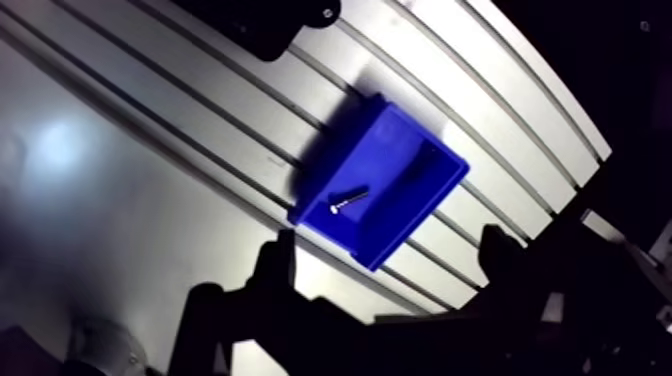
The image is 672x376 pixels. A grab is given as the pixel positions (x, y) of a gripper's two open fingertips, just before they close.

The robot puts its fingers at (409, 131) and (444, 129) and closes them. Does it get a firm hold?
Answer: No

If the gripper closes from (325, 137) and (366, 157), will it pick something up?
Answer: Yes

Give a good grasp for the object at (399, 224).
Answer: [[311, 156], [350, 177]]

